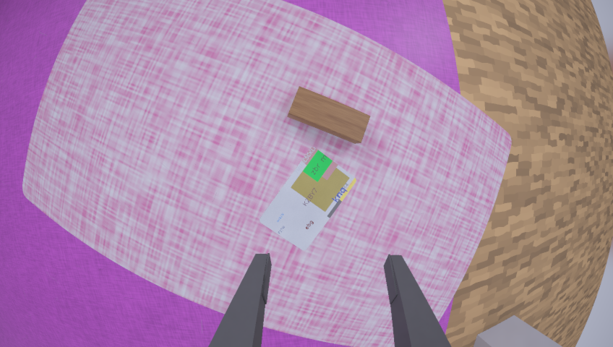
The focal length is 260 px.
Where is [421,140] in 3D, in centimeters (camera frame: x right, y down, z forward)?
(12.1, -3.4, 25.1)

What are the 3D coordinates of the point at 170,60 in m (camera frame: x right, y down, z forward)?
(-0.134, -0.111, 0.212)

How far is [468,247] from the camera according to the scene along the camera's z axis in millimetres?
270

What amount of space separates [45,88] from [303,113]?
327 mm

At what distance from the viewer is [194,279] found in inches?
9.08

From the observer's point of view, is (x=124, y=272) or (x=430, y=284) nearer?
(x=124, y=272)

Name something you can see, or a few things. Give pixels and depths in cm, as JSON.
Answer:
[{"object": "card", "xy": [308, 199], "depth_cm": 23.9}, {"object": "block", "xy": [329, 116], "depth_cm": 21.7}]

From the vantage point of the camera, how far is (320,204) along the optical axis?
0.789ft

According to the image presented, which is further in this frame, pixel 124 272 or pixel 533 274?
pixel 533 274

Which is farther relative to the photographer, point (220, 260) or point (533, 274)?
point (533, 274)

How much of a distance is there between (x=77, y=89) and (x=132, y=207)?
154mm

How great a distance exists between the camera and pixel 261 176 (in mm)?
232

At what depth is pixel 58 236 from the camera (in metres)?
0.206

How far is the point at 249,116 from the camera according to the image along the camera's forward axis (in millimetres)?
227

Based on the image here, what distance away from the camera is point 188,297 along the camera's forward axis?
23.1 cm

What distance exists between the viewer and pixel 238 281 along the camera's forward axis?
237 millimetres

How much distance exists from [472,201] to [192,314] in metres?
0.347

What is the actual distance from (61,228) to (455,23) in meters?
1.713
